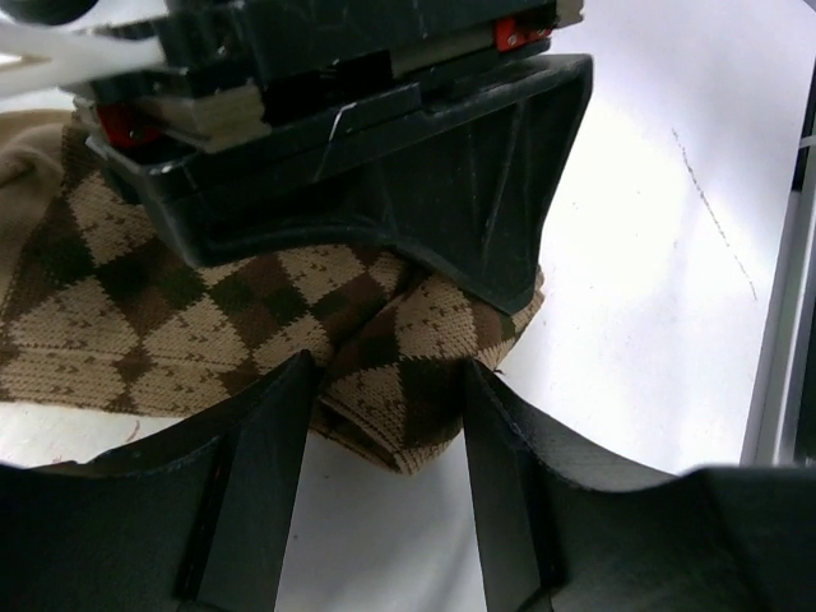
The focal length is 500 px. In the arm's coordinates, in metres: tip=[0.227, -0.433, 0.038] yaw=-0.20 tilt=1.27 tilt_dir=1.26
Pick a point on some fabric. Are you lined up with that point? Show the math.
Fabric: pixel (115, 328)
Spot straight below the gripper: (386, 368)
Error right in the image ≈ -0.077 m
Error up in the image ≈ 0.008 m
Image right, in the arm's axes = (cos(yaw), sin(yaw)) = (cos(-0.20), sin(-0.20)) = (0.980, -0.199)
Image up, in the arm's axes = (-sin(yaw), cos(yaw)) = (0.199, 0.980)
Move = error right × image right + error up × image up = -0.077 × (0.980, -0.199) + 0.008 × (0.199, 0.980) = (-0.074, 0.023) m
New position = tip + move = (0.227, -0.433) + (-0.074, 0.023) = (0.153, -0.410) m
Distance to move = √((-0.074)² + 0.023²) = 0.077 m
Lined up (within 0.02 m)? 0.077 ≥ 0.02, so no
